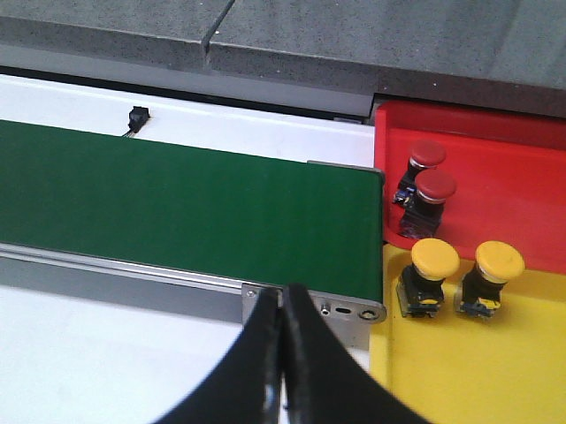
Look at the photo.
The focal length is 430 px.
the red button near column 427, row 152 width ... 3.4 cm
the red button near column 427, row 152 / the yellow button near column 435, row 258 distance ... 13.4 cm
greater camera distance (the yellow tray near column 458, row 368, the red tray near column 506, row 158) ... the red tray
